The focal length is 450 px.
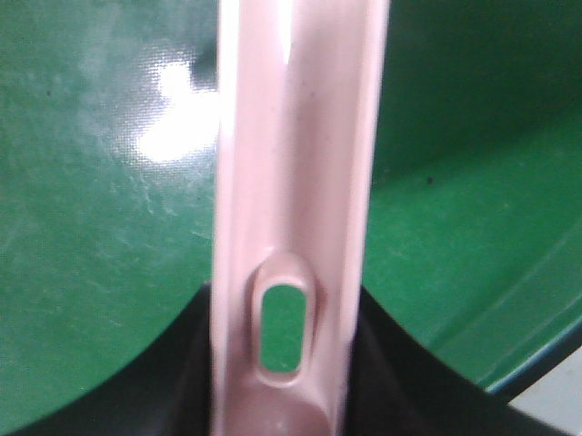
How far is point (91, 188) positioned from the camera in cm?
18.3

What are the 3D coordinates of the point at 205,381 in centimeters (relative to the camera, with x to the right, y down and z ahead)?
(-1.2, 2.9, 7.2)

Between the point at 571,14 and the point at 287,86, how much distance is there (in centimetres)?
9.9

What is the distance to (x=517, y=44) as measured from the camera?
148 mm

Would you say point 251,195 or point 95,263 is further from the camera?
point 95,263

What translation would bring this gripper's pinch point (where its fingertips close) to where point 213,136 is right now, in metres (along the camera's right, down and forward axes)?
(-0.025, -0.053, 0.049)

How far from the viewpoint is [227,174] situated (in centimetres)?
9.9

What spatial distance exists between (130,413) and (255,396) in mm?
45

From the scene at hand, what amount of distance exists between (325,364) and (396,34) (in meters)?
0.113

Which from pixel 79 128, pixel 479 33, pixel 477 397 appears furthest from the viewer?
pixel 79 128

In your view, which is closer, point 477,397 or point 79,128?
point 477,397

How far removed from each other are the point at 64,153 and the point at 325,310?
4.97 inches

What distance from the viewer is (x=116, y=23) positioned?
0.153 meters

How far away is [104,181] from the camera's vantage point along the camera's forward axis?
0.595ft

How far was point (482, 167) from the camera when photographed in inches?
6.61

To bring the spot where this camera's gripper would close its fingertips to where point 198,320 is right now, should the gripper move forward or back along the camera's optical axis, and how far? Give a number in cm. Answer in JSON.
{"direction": "back", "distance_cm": 2.8}

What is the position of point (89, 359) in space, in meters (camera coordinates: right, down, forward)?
(-0.097, 0.083, 0.232)

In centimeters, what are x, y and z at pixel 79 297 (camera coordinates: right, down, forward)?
(-9.4, 4.7, 21.2)

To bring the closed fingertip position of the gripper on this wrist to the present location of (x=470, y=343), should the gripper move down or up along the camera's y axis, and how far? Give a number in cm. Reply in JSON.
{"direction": "down", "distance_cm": 3.8}

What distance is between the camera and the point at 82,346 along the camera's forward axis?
22.8cm

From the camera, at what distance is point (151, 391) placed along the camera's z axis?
0.069m

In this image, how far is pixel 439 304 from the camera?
20.0 cm

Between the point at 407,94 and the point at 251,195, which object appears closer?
the point at 251,195

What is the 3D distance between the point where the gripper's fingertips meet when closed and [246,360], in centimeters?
4.2

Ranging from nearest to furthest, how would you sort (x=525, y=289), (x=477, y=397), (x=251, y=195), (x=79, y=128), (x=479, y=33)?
(x=477, y=397)
(x=251, y=195)
(x=479, y=33)
(x=79, y=128)
(x=525, y=289)

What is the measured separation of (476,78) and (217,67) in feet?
0.293
